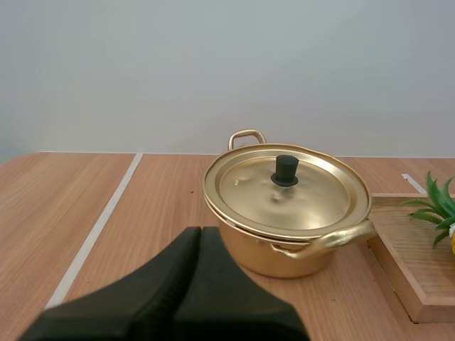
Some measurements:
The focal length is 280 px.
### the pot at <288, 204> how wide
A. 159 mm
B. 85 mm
A.

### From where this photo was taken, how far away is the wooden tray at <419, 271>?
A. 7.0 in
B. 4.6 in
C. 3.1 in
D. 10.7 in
D.

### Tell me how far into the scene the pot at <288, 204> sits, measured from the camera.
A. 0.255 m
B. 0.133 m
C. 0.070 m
A.

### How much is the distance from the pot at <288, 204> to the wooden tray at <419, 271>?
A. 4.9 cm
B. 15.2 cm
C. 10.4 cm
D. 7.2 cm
B.

